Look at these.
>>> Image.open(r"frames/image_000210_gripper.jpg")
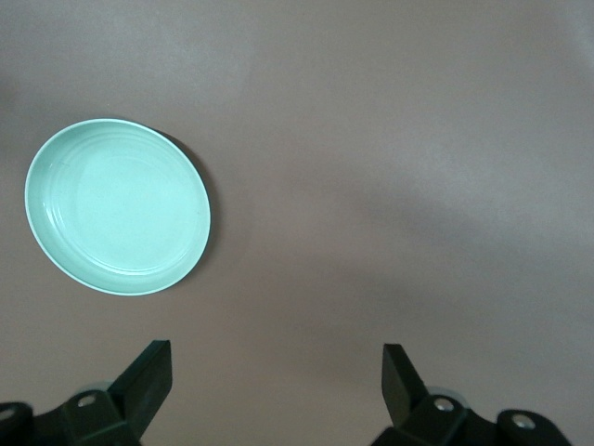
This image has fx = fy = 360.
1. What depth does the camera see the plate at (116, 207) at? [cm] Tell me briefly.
41 cm, roughly.
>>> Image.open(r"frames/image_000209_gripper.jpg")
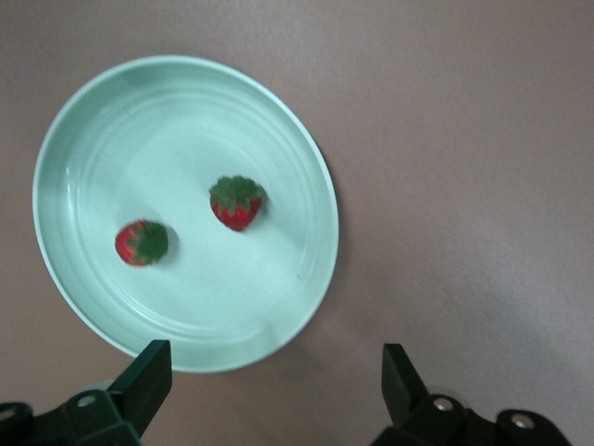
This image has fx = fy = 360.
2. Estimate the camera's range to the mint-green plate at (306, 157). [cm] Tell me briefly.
Roughly 21 cm from the viewpoint.
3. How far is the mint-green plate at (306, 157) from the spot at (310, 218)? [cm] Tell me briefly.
4 cm or so.
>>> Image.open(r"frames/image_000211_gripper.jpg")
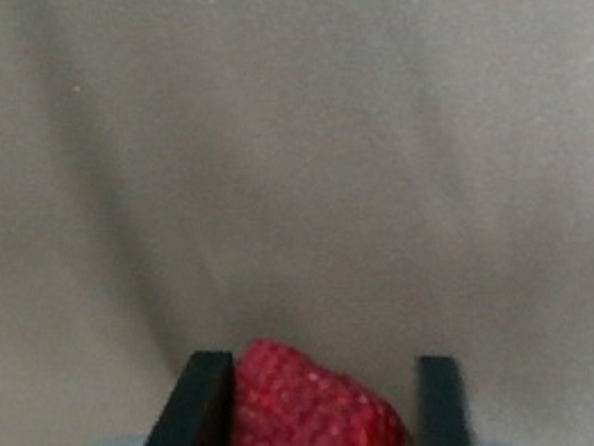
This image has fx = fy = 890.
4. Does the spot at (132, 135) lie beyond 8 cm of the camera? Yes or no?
yes
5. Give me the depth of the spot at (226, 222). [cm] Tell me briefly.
Roughly 16 cm from the viewpoint.
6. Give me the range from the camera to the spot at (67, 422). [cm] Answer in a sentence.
I'd estimate 18 cm.
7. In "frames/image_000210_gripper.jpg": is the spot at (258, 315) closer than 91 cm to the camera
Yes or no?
yes
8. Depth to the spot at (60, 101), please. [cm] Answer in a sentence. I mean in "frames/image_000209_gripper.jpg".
That's 24 cm.
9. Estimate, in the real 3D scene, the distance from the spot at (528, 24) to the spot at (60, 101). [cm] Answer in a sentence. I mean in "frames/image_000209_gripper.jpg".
It comes to 30 cm.
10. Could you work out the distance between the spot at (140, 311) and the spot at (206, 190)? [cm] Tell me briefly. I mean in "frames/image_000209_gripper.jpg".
approx 10 cm
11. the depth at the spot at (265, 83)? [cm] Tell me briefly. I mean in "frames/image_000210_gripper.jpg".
38 cm, roughly.
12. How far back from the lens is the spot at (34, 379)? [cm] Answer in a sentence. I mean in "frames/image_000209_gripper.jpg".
That's 29 cm.
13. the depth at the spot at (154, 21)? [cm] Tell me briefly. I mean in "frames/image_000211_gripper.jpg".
Around 16 cm.
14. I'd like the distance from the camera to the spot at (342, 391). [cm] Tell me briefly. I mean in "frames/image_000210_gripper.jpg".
Roughly 50 cm.
